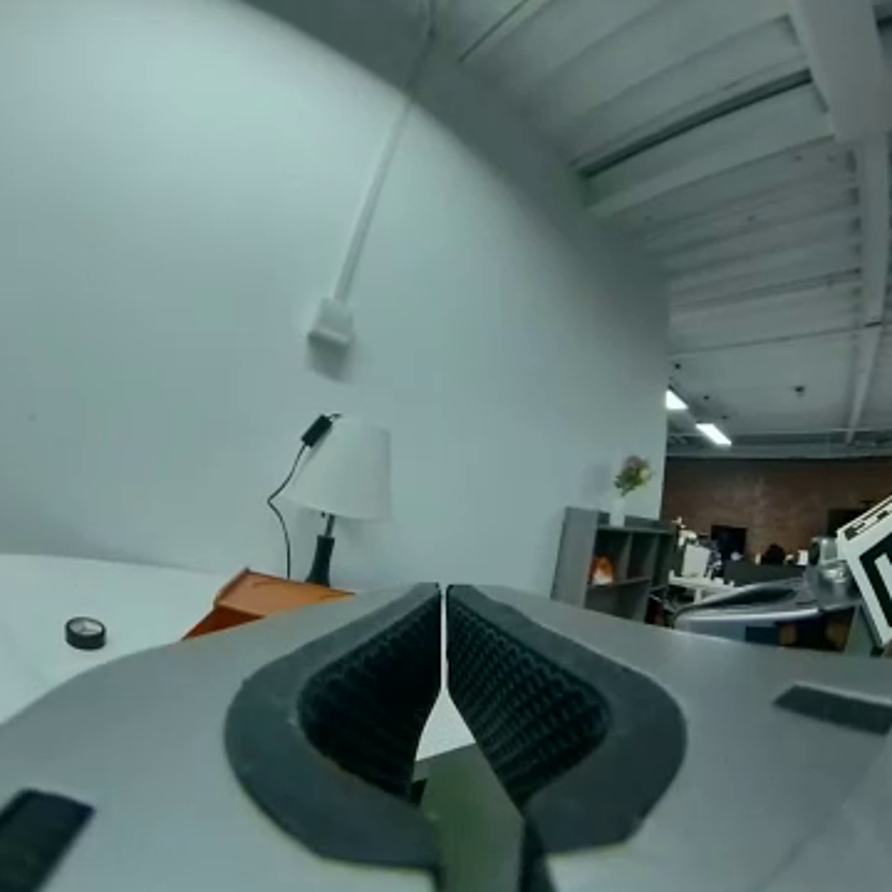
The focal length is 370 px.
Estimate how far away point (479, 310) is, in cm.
112.7
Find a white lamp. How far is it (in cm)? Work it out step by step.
Location: (343, 479)
Edge pixels: (302, 469), (364, 519)
Span in the image = sqrt((364 - 302)**2 + (519 - 469)**2) = 80 px
Actual span ~ 13.8 cm
Distance = focal length * actual span / span in the image = 370 * 13.8 / 80 = 63.8 cm
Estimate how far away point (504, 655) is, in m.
0.079
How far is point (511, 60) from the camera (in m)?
1.155
